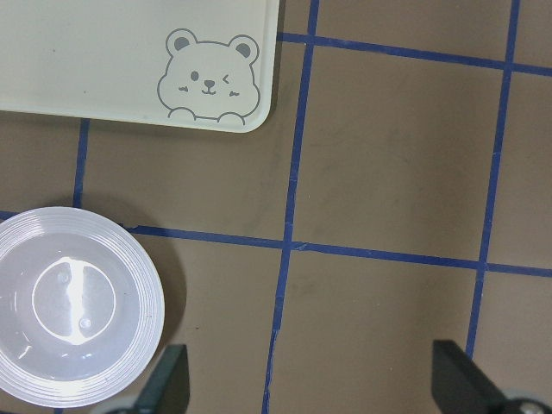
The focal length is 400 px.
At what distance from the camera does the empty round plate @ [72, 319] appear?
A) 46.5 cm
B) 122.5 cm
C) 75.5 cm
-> A
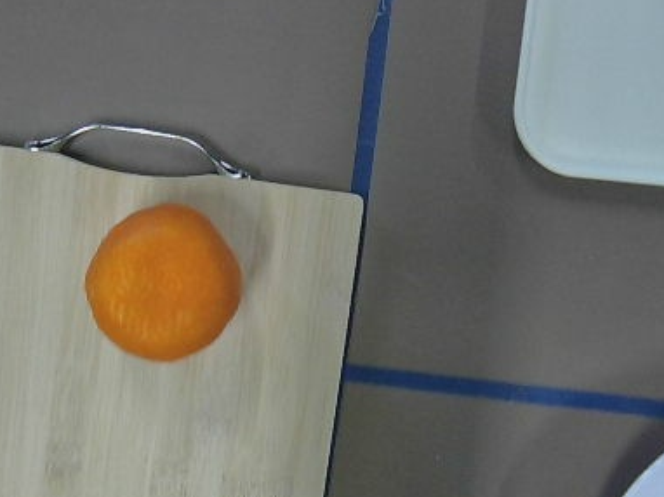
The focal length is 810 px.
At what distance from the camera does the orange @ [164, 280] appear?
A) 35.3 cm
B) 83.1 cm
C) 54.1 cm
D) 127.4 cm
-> A
